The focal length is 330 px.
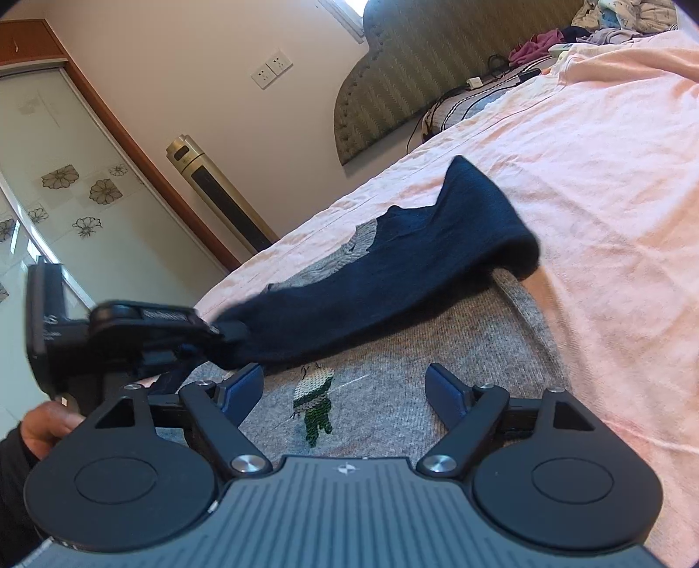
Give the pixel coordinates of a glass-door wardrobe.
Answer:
(65, 196)

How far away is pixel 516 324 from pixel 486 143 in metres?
0.300

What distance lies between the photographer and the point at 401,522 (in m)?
0.042

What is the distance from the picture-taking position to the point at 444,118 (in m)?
0.867

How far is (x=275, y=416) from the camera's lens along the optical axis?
0.687ft

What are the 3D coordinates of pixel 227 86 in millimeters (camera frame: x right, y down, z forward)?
(-521, -910, 1158)

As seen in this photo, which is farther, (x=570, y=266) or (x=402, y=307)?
(x=402, y=307)

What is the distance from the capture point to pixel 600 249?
123mm

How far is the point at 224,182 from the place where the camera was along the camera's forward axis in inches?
47.69

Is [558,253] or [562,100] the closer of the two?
[558,253]

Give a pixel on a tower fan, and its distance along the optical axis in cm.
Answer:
(209, 192), 118.9 cm

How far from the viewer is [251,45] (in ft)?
3.482

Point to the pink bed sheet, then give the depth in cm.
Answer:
(611, 174), 14.7 cm

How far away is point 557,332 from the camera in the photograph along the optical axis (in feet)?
0.380

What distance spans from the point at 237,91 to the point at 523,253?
1446 millimetres

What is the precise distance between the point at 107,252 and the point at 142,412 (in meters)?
1.287

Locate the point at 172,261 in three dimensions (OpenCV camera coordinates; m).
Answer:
(-0.776, -0.139, 1.314)

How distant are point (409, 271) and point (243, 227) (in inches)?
45.75

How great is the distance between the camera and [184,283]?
1323mm

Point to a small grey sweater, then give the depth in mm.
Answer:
(393,349), 187 mm

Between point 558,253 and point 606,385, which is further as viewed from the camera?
point 558,253

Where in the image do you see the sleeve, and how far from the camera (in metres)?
(415, 271), 0.215 metres
